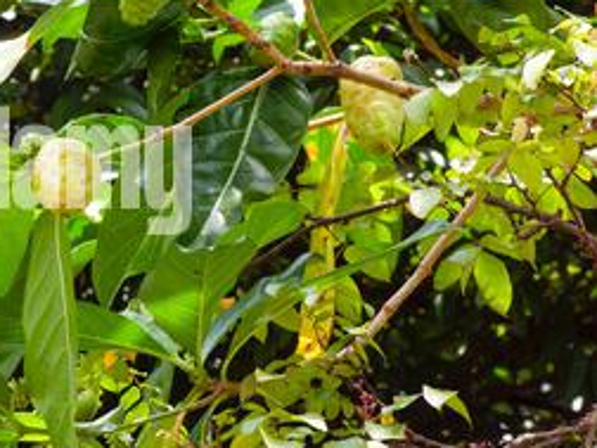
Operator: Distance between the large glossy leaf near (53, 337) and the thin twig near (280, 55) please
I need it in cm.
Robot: 30.4
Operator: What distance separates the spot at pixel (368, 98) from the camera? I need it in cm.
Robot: 211.6
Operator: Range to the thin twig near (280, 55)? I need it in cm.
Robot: 208.5
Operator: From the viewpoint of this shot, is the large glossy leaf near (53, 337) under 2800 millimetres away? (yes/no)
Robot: yes
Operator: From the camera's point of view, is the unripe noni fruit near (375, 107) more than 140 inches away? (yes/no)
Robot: no
